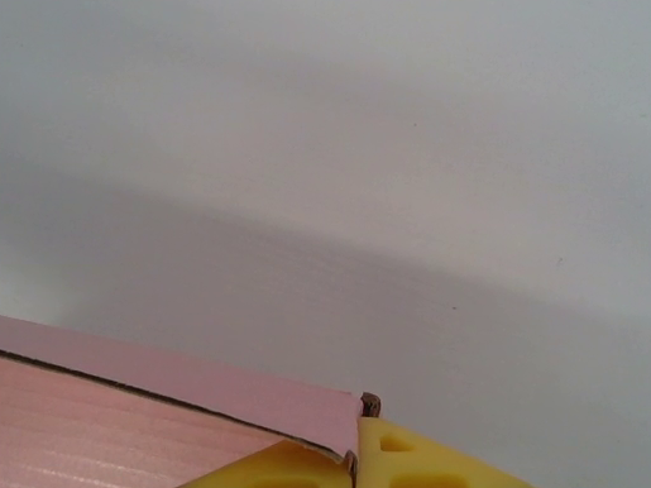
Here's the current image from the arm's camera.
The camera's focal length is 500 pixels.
The depth of the point at (425, 109) is 0.271 meters.
The actual distance between the point at (425, 109) and the point at (441, 328) is close to 0.125 meters.
Of the point at (441, 328) and the point at (412, 144), the camera is closer to the point at (441, 328).
